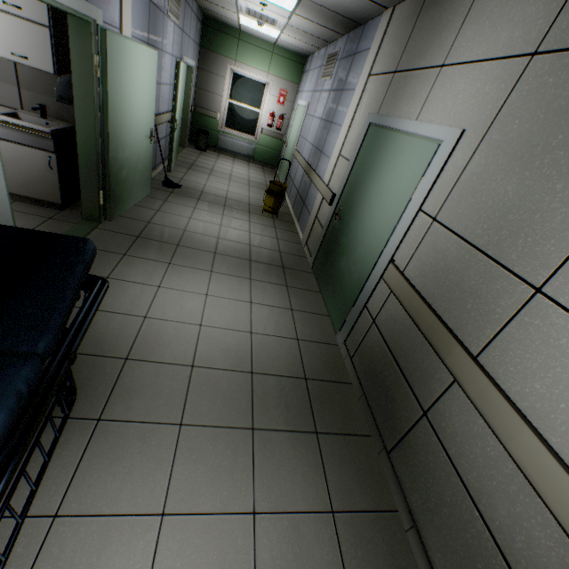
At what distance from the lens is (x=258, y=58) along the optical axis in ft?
27.3

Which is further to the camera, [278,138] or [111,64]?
[278,138]

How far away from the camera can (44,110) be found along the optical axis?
3.40 meters

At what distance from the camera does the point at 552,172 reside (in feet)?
4.57

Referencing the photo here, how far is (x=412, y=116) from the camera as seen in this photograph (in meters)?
2.63

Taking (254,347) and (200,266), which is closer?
(254,347)

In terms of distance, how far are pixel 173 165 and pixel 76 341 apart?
243 inches

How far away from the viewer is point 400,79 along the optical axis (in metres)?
2.96

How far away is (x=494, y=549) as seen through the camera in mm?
1325

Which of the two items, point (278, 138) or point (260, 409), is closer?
point (260, 409)

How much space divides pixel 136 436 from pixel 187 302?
1.41 metres

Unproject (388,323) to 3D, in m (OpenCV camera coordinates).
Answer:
(0.88, 0.32, 2.39)

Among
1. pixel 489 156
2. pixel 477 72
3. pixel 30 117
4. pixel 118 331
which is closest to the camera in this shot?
pixel 489 156

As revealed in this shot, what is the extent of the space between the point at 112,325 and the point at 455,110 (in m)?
3.22

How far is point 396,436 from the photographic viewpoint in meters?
2.06

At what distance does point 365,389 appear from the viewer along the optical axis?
8.29 ft

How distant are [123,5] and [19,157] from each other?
6.80 feet

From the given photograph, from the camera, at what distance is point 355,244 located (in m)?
3.22

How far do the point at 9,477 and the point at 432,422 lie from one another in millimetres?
2057

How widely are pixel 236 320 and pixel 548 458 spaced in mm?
2426

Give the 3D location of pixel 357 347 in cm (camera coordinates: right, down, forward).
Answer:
(72, 61, 279)

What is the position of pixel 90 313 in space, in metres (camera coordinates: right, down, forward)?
(-1.13, 0.17, 1.66)

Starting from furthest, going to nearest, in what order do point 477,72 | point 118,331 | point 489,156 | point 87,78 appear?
point 87,78
point 118,331
point 477,72
point 489,156
